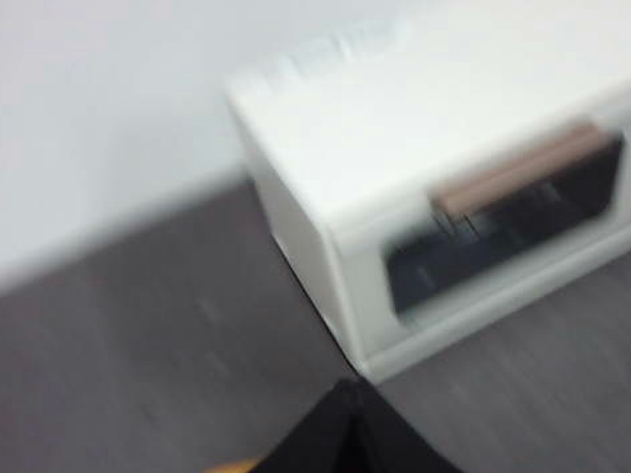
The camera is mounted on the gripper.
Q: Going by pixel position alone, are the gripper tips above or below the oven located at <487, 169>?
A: below
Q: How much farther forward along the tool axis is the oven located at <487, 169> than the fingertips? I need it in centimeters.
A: around 31.5 centimeters
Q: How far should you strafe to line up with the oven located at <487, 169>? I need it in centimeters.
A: 9.3 centimeters right
